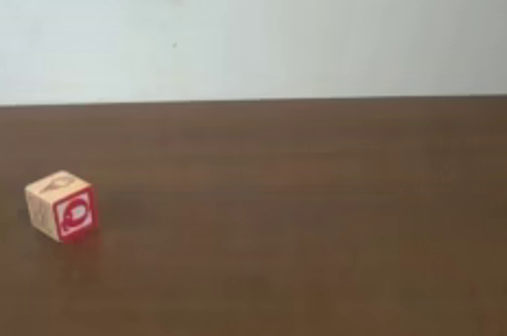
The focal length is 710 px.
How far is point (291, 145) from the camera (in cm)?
54.9
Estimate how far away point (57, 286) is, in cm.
40.5
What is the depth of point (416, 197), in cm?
47.7
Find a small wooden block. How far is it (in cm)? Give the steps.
Location: (64, 214)
Edges: (55, 172), (69, 241)
Size in pixels = sqrt((69 - 55)^2 + (241 - 172)^2) = 70 px
True size: about 4.4 cm
Distance from the camera = focal length * true size / size in pixels = 710 * 4.4 / 70 = 44.6 cm
